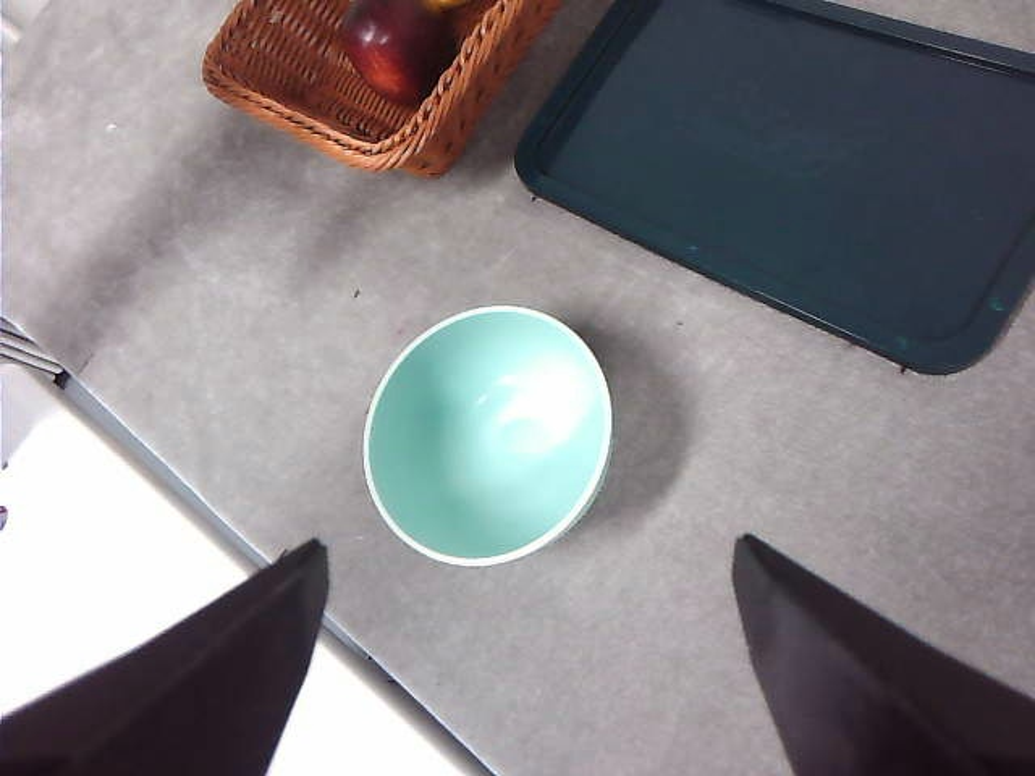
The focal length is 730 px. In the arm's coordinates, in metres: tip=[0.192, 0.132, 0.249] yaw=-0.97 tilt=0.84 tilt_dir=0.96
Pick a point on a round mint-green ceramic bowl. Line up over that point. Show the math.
Round mint-green ceramic bowl: pixel (487, 440)
Where the gripper would land: (716, 644)
Gap right in the picture ≈ -0.107 m
Gap up in the picture ≈ 0.102 m
Picture right, in the arm's axes = (cos(yaw), sin(yaw)) = (cos(-0.97), sin(-0.97)) = (0.565, -0.825)
Picture up, in the arm's axes = (-sin(yaw), cos(yaw)) = (0.825, 0.565)
Move = gap right * picture right + gap up * picture up = -0.107 * (0.565, -0.825) + 0.102 * (0.825, 0.565) = (0.024, 0.146) m
Goal = tip + move = (0.192, 0.132) + (0.024, 0.146) = (0.216, 0.278) m
Length of the move = sqrt(0.024^2 + 0.146^2) = 0.148 m
Lined up to begin with (within 0.02 m)? 0.148 >= 0.02, so no
